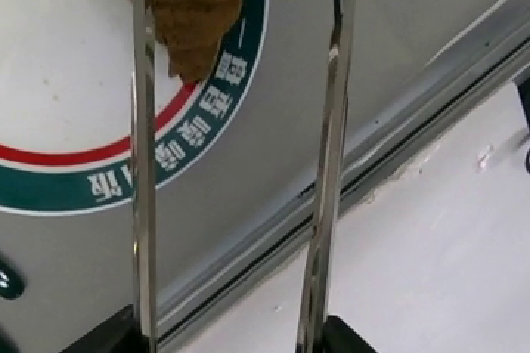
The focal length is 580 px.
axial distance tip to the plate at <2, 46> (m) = 0.154
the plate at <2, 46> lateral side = left
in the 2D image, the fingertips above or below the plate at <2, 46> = below
